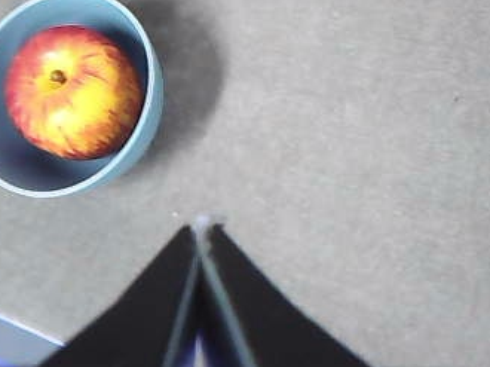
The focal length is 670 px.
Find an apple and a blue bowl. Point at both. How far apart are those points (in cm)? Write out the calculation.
Apple: at (70, 88), depth: about 36.1 cm
Blue bowl: at (21, 167), depth: about 39.1 cm
Gap in the image plane: about 5.7 cm
Depth gap = 39.1 - 36.1 = 3.0 cm
Distance = sqrt(gap in the image plane^2 + depth gap^2) = sqrt(5.7^2 + 3.0^2) = 6.4 cm
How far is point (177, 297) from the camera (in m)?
0.097
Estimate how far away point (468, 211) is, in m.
0.338
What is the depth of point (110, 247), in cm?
40.2
